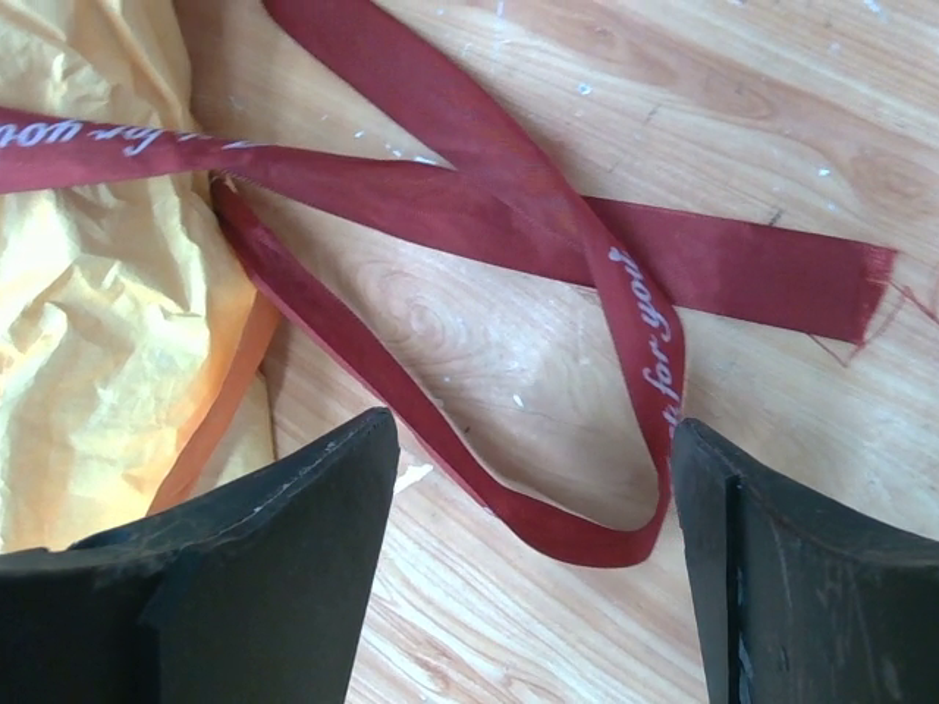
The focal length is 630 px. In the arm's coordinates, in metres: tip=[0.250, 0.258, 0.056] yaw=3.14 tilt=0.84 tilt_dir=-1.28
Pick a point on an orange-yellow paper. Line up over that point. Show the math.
Orange-yellow paper: pixel (99, 294)
Where the gripper would land: (582, 398)
Gap right in the picture ≈ -0.125 m
Gap up in the picture ≈ 0.033 m
Picture right, in the arm's axes = (cos(yaw), sin(yaw)) = (cos(3.14), sin(3.14)) = (-1.000, 0.002)
Picture up, in the arm's axes = (-sin(yaw), cos(yaw)) = (-0.002, -1.000)
Move = gap right × picture right + gap up × picture up = -0.125 × (-1.000, 0.002) + 0.033 × (-0.002, -1.000) = (0.125, -0.033) m
Target = tip + move = (0.250, 0.258) + (0.125, -0.033) = (0.375, 0.225) m
Distance to move = √(0.125² + (-0.033)²) = 0.129 m
Already lined up (within 0.02 m)? 0.129 ≥ 0.02, so no
